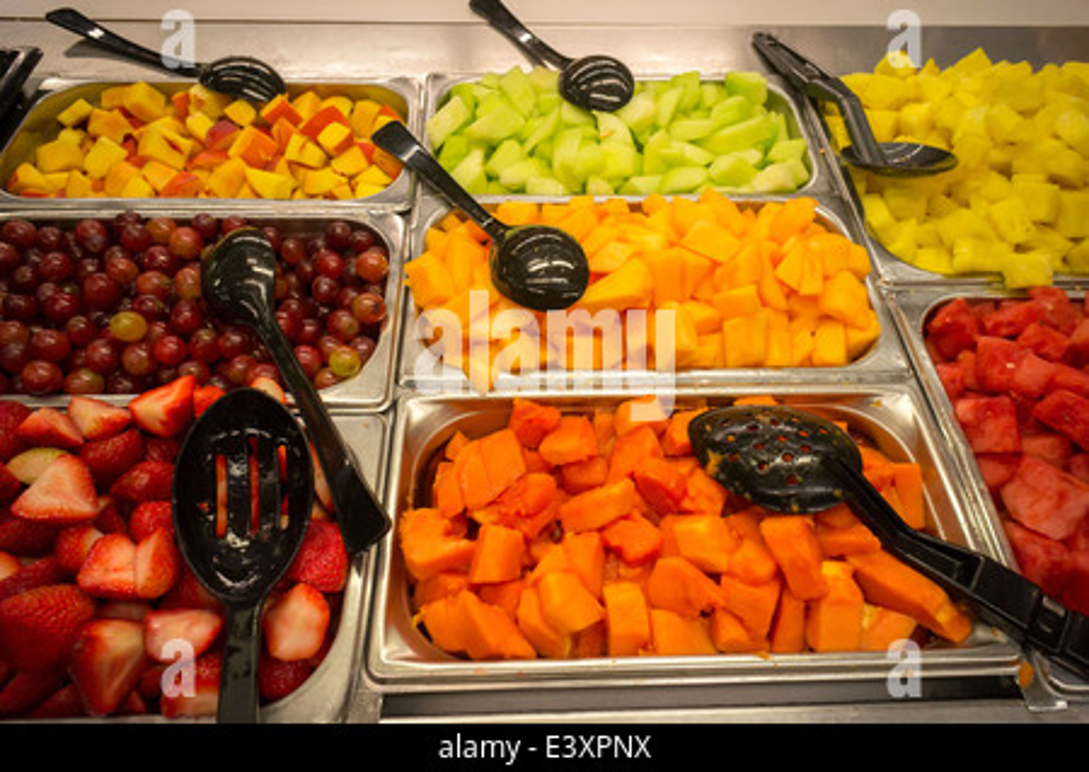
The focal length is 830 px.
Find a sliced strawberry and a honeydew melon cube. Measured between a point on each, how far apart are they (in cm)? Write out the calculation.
Sliced strawberry: at (107, 664), depth: about 38.0 cm
Honeydew melon cube: at (739, 136), depth: about 64.0 cm
Gap across the image: about 47.6 cm
Depth gap = 64.0 - 38.0 = 26.0 cm
Total distance = sqrt(gap across the image^2 + depth gap^2) = sqrt(47.6^2 + 26.0^2) = 54.2 cm
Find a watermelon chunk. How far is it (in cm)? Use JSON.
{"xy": [1039, 557], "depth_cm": 44.2}
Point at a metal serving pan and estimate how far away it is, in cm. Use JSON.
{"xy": [666, 673], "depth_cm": 40.5}
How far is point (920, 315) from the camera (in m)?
0.556
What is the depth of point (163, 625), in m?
0.392
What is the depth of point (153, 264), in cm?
55.0
